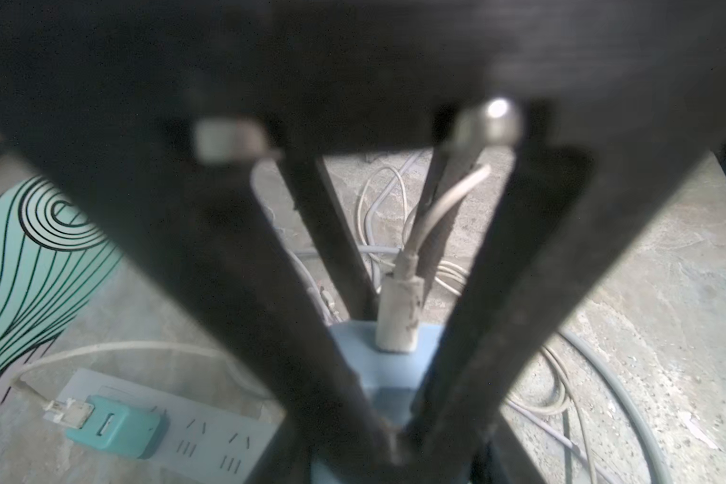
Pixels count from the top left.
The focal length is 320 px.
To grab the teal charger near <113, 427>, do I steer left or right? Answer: left
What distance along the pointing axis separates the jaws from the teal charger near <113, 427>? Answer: roughly 0.073 metres
